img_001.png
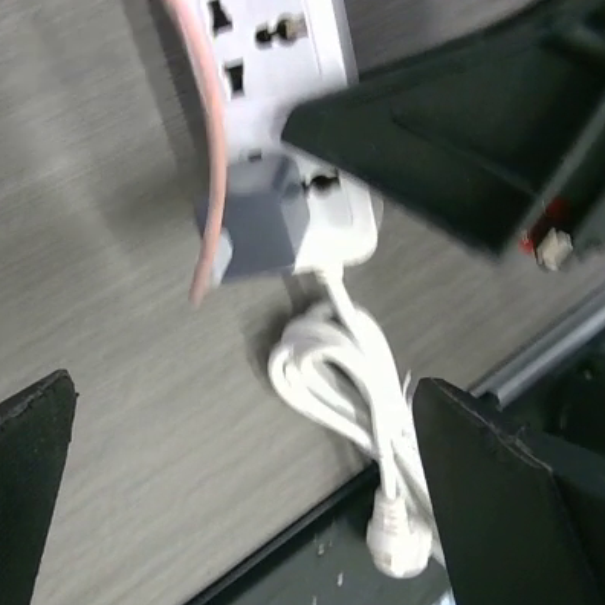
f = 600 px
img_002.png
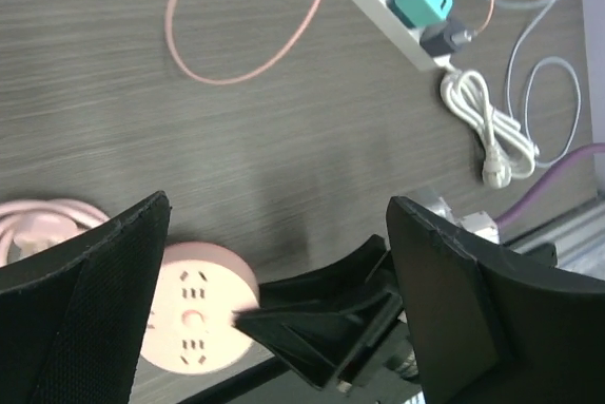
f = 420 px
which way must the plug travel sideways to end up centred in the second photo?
left
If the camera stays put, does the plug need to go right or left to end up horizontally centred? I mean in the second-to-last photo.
left
